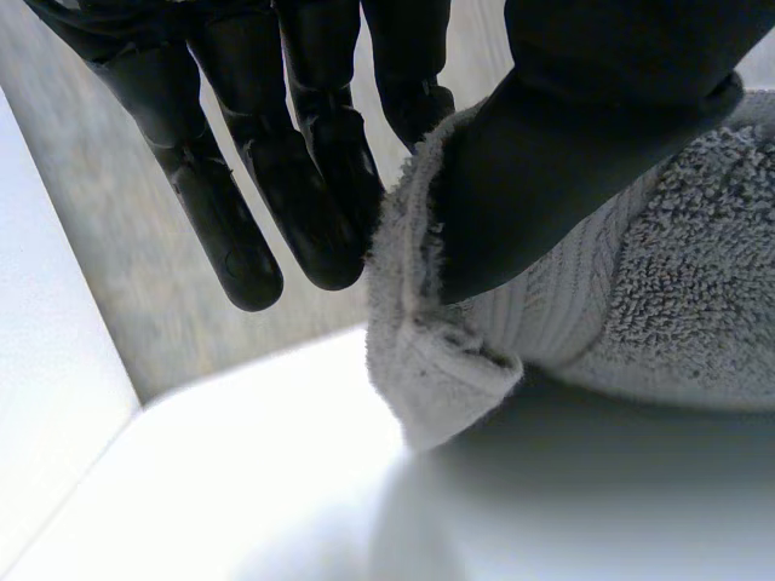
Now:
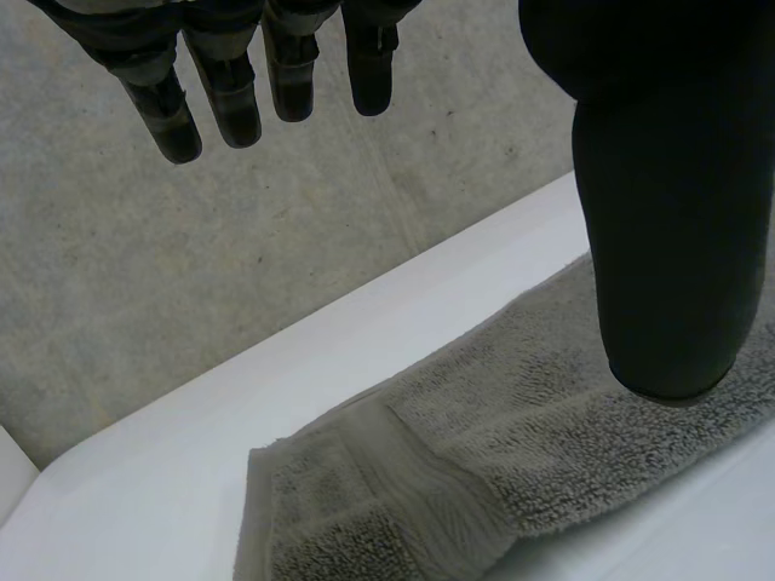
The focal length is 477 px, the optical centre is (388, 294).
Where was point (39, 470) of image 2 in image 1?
[142, 402]
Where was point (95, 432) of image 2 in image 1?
[197, 380]
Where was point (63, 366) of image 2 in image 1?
[182, 308]
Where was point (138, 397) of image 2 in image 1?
[243, 354]
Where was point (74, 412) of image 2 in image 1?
[182, 355]
